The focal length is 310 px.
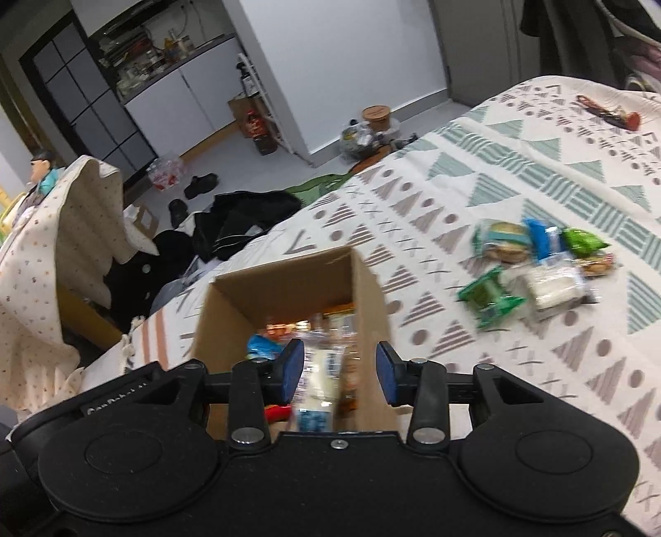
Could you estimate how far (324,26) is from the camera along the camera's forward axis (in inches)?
39.48

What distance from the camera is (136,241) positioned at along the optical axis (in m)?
0.748

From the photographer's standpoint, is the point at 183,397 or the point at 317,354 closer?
the point at 183,397

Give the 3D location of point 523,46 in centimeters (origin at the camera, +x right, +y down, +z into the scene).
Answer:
(77.5, -94.8, 86.7)

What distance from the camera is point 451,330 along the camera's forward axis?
27.6 centimetres

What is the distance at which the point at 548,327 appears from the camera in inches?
9.20

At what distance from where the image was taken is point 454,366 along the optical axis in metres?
0.252

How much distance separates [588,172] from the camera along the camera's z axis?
0.320 m

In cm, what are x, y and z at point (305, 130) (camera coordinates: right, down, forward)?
(-15.7, -63.5, 129.1)

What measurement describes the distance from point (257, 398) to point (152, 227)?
185.3 centimetres

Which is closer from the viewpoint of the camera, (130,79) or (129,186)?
(130,79)

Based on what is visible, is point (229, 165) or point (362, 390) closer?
point (362, 390)

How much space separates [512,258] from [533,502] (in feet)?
0.971

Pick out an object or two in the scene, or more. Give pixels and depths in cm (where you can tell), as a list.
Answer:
- cardboard box [374, 285]
- bed [516, 165]: 37.7 cm

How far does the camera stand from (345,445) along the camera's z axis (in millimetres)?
55

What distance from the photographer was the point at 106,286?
82.7 centimetres

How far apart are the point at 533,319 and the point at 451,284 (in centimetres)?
9.5

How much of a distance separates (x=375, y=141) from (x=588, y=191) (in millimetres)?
1086
